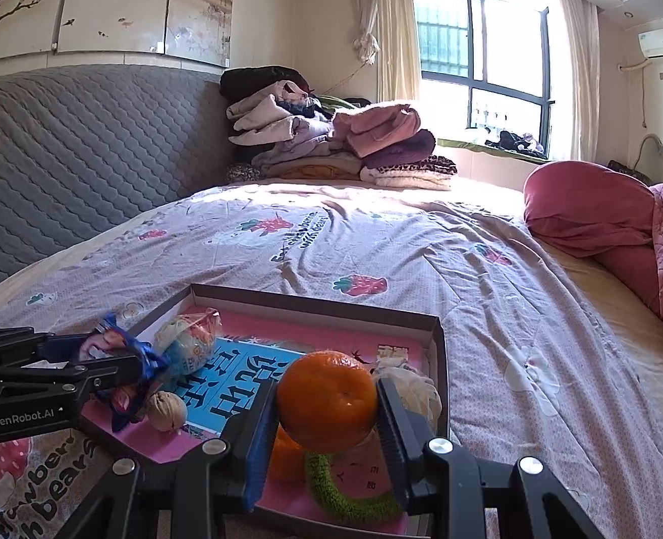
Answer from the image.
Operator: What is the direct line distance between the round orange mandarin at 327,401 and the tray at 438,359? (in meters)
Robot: roughly 0.20 meters
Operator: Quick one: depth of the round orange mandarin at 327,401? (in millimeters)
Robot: I'd estimate 95 millimeters.
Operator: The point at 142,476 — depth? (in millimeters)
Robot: The depth is 56 millimeters.
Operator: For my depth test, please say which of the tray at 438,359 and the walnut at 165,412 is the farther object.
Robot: That would be the tray.
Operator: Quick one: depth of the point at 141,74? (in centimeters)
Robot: Looks like 81 centimeters.
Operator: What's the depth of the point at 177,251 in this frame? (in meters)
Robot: Looks like 0.53 meters.
